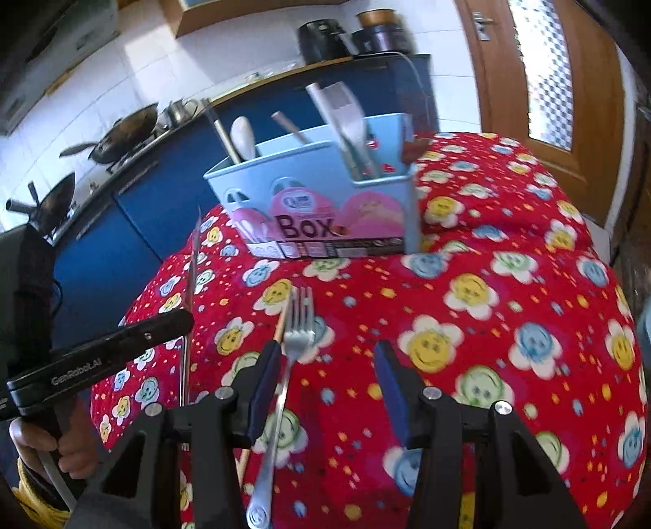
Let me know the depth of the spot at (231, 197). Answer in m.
about 0.217 metres
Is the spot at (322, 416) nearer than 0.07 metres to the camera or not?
no
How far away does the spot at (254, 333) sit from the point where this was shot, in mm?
about 198 millimetres
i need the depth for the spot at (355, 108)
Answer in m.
about 0.171 metres
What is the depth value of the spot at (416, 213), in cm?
about 18.7 centimetres
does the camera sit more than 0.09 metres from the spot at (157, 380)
yes
